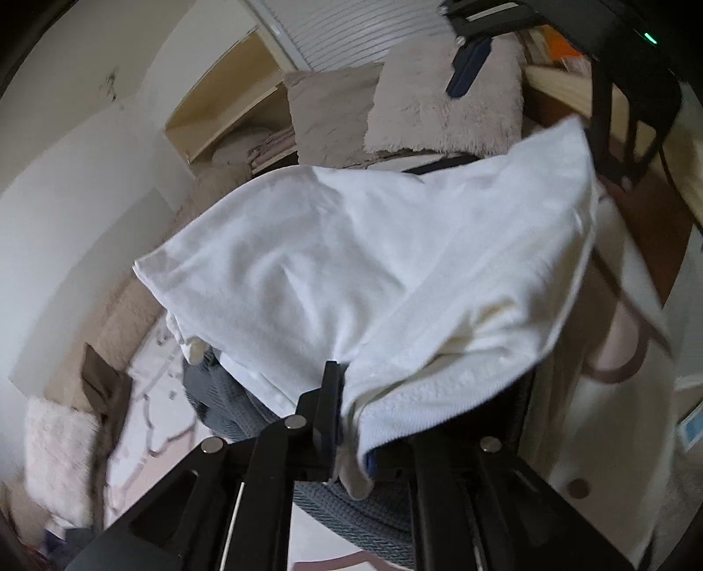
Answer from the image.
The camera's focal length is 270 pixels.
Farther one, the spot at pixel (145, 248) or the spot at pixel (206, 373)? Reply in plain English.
It's the spot at pixel (145, 248).
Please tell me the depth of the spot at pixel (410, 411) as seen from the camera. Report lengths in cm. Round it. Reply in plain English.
Around 8cm.
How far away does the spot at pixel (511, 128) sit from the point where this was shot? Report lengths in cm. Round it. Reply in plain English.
35cm, roughly.
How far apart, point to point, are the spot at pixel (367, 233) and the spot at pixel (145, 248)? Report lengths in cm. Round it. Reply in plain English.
Looks like 121cm.
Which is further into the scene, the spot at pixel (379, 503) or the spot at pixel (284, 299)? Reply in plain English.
The spot at pixel (284, 299) is further away.
